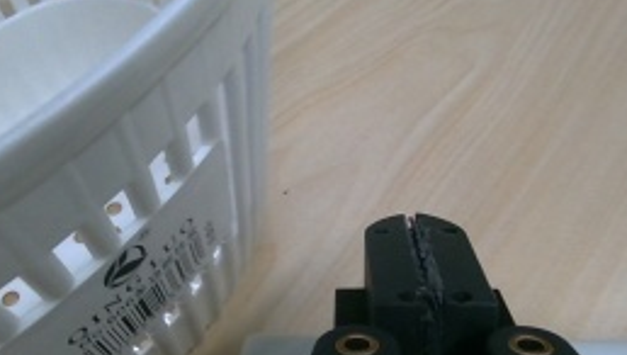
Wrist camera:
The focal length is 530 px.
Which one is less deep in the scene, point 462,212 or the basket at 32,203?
basket at 32,203
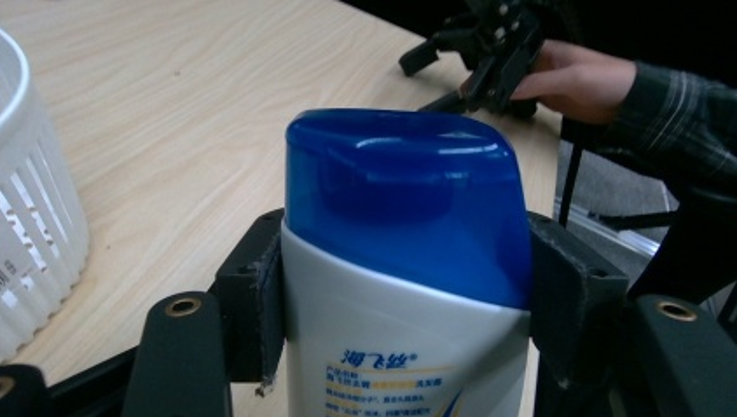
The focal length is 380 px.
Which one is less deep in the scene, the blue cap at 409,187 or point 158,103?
blue cap at 409,187
